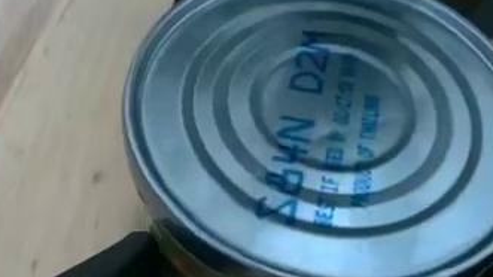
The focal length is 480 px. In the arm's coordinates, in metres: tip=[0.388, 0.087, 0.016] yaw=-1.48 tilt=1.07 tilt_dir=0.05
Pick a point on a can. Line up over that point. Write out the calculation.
Can: pixel (331, 133)
Where the gripper would land: (315, 247)
Offset right in the image ≈ -0.002 m
Offset up in the image ≈ 0.004 m
Image right, in the arm's axes = (cos(yaw), sin(yaw)) = (cos(-1.48), sin(-1.48)) = (0.091, -0.996)
Image up, in the arm's axes = (-sin(yaw), cos(yaw)) = (0.996, 0.091)
Move = offset right × image right + offset up × image up = -0.002 × (0.091, -0.996) + 0.004 × (0.996, 0.091) = (0.004, 0.002) m
Target = tip + move = (0.388, 0.087) + (0.004, 0.002) = (0.392, 0.089) m
Distance to move = √(0.004² + 0.002²) = 0.004 m
Already lined up (within 0.02 m)? 0.004 < 0.02, so yes
